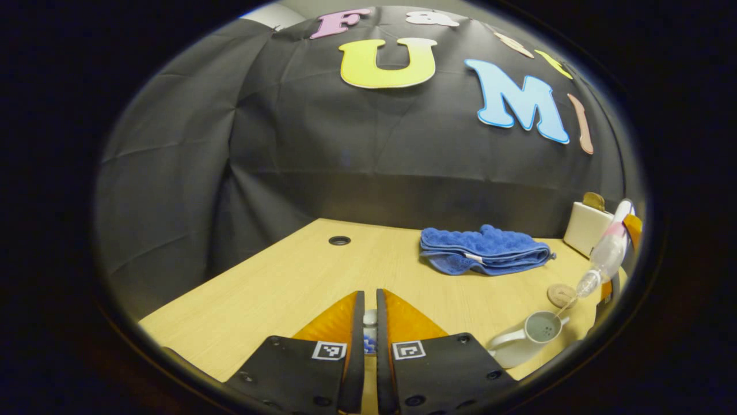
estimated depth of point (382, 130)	18.8 in
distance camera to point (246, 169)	22.5 in
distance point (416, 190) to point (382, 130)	8.6 in
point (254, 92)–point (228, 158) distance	12.7 in
